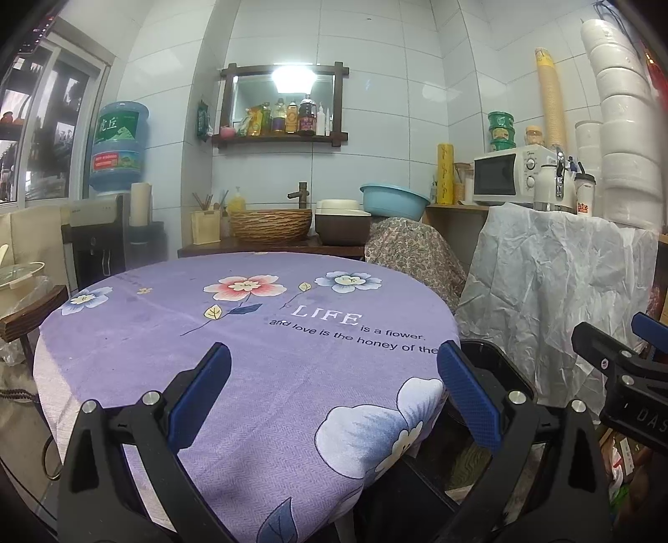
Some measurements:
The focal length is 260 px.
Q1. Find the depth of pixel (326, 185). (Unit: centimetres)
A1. 142.5 centimeters

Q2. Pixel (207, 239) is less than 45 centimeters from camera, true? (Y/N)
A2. N

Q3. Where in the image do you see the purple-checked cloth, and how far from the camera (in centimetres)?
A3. purple-checked cloth not visible

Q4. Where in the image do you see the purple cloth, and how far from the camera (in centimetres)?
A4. (251, 334), 30.4 centimeters

